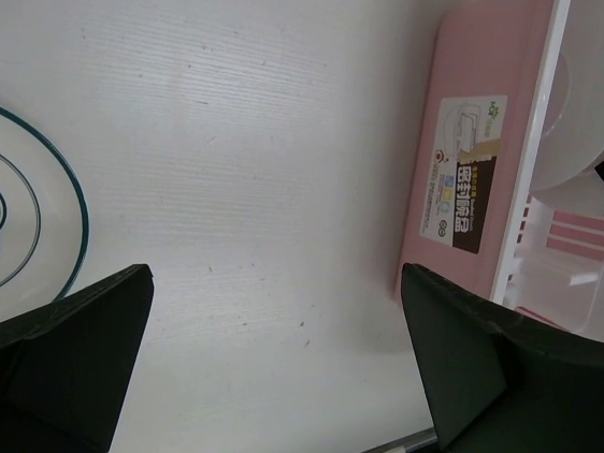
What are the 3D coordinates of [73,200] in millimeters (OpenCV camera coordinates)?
(-172, -20, 310)

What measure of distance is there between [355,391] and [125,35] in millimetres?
464

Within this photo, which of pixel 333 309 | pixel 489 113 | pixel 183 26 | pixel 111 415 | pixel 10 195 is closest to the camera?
pixel 111 415

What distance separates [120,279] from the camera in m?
0.12

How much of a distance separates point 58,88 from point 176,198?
0.386ft

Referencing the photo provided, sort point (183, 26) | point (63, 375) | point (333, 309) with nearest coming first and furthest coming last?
point (63, 375) < point (183, 26) < point (333, 309)

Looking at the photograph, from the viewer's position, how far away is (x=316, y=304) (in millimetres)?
466

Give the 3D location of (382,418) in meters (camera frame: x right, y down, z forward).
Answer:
(0.110, 0.263, 0.577)

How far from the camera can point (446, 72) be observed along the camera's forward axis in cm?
44.5

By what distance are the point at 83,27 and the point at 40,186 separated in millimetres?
117

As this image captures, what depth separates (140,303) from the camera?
5.43 inches

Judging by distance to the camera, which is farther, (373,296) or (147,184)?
(373,296)

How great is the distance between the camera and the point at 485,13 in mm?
405

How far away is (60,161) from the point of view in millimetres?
298

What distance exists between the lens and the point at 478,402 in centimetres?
9.1

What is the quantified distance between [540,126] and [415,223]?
0.549ft

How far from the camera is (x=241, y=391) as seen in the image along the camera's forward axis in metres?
0.44

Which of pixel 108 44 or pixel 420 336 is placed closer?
pixel 420 336

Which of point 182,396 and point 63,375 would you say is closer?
point 63,375

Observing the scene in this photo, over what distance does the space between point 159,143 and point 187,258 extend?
0.10 metres

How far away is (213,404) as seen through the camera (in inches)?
16.76

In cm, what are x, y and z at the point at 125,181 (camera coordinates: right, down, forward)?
(-14.0, -3.5, 32.9)

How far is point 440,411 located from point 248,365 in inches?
13.68
